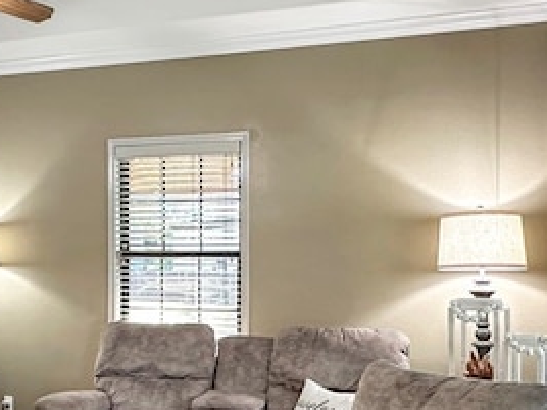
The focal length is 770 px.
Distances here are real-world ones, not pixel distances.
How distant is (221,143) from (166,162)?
0.40 metres

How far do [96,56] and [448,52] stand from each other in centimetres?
224

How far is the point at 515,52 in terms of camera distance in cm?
471

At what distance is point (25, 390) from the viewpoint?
5242 millimetres

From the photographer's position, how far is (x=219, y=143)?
16.6 ft

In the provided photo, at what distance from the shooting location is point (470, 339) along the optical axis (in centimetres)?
461

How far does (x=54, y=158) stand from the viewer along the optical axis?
532 centimetres

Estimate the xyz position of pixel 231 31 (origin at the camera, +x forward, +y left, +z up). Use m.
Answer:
(4.90, 0.27, 1.05)

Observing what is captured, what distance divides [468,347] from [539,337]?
0.77 metres

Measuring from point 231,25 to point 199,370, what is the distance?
6.82 ft

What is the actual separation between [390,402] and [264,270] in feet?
8.05

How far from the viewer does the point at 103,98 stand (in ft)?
17.3

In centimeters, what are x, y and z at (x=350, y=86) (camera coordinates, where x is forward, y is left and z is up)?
(491, -44, 70)

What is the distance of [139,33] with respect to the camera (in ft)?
16.0

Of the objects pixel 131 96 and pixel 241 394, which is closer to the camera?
pixel 241 394

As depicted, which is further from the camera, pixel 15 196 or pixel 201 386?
pixel 15 196

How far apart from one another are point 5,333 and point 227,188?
76.5 inches

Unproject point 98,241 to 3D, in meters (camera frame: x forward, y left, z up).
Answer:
(5.21, 1.20, -0.25)

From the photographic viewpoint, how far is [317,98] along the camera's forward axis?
4946 mm

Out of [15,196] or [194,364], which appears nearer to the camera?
[194,364]

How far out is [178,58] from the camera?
5182mm
